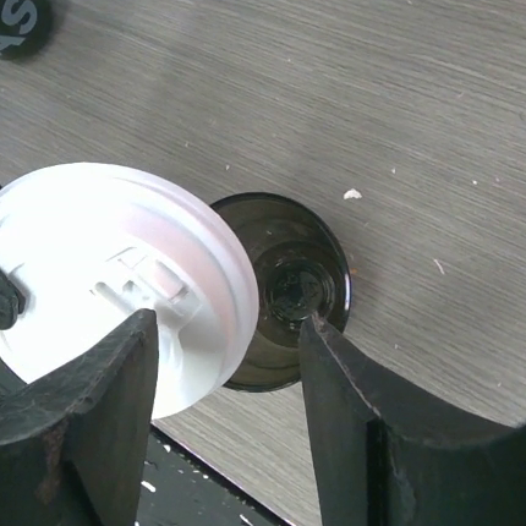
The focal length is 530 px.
Estimate how much forward motion is left before the fingertips draw even with the lid located at column 109, row 244. Answer in m.
0.012

to reach the lid located at column 109, row 244 do the jaws go right?
Nope

